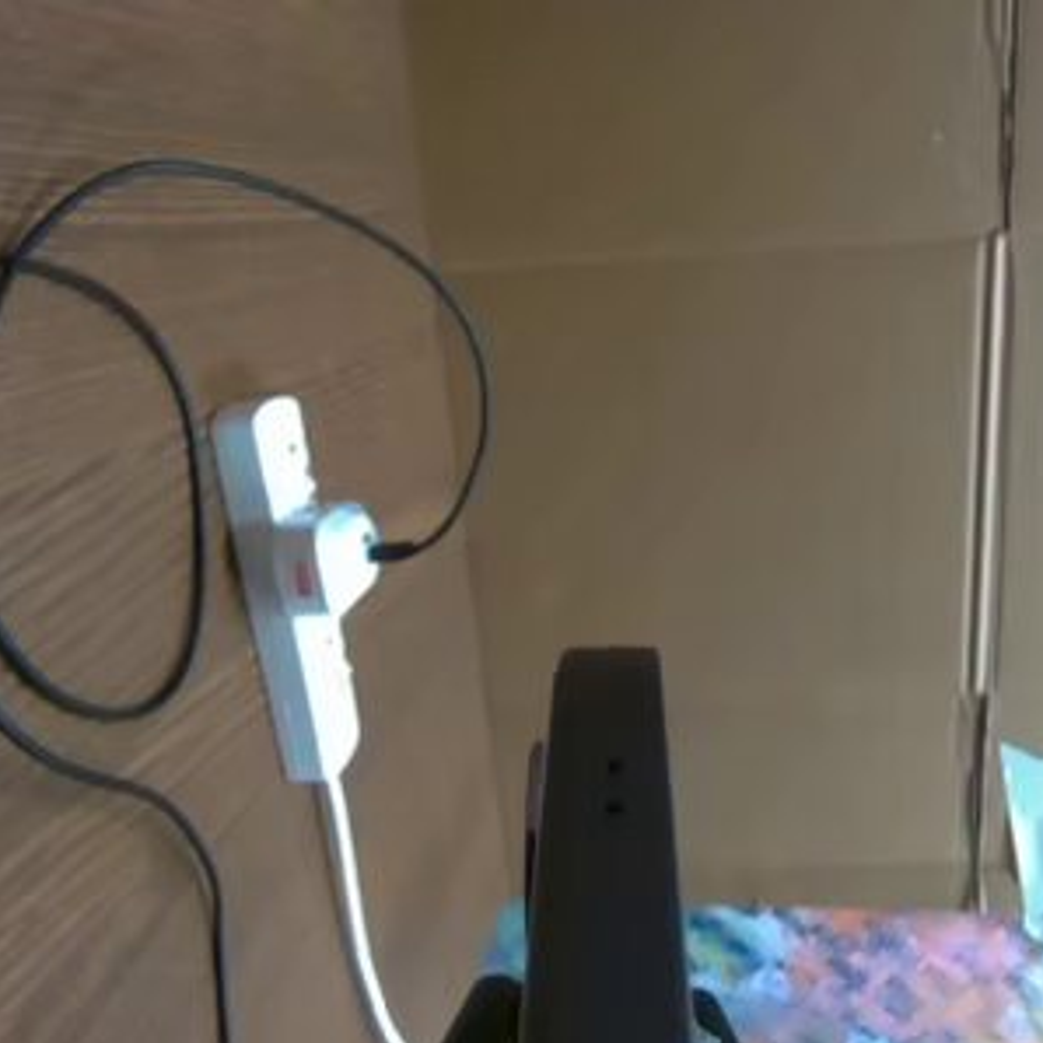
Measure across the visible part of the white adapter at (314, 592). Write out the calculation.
Real size ≈ 20.5 cm
Edges: (275, 396), (348, 760)
Size in pixels = √((348 − 275)² + (760 − 396)²) = 371 px
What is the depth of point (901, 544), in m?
0.938
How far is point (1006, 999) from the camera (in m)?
1.108
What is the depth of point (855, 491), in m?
0.925
